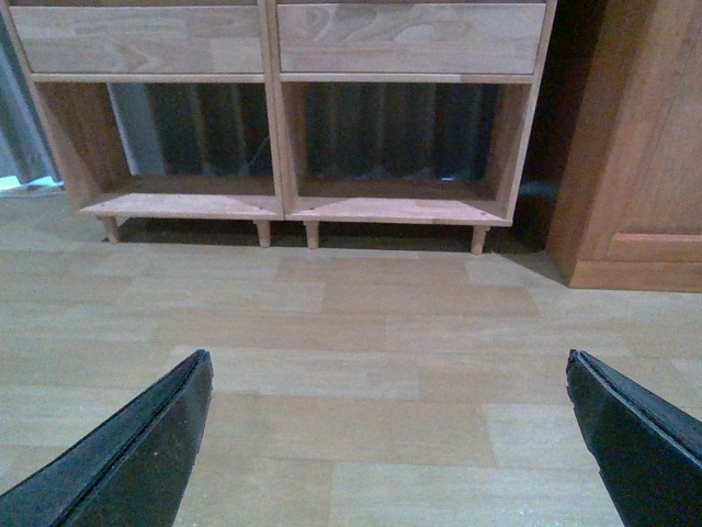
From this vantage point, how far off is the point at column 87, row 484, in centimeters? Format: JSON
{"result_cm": 6.2}
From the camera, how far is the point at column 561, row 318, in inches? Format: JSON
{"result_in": 37.3}
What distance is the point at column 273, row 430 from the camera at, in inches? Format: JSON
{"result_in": 27.7}
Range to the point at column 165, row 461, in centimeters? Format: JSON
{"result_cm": 8.0}
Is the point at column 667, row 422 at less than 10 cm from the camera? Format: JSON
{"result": true}
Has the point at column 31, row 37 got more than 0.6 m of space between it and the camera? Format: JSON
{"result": true}
